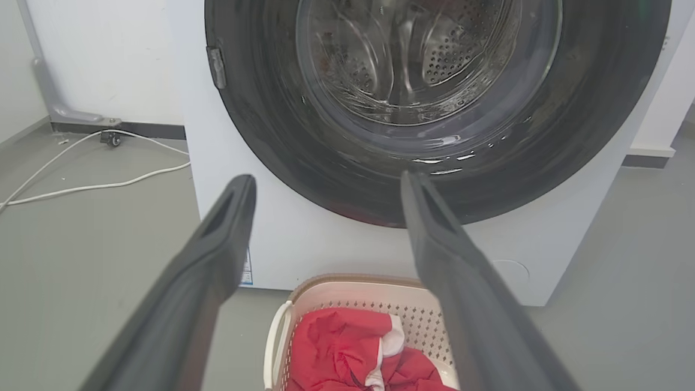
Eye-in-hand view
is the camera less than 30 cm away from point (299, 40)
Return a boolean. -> False
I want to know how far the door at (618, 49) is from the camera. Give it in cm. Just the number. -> 37.4
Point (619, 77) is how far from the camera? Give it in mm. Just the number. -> 388
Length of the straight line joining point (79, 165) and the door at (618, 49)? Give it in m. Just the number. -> 1.247
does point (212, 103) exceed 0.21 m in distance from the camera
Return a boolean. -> True
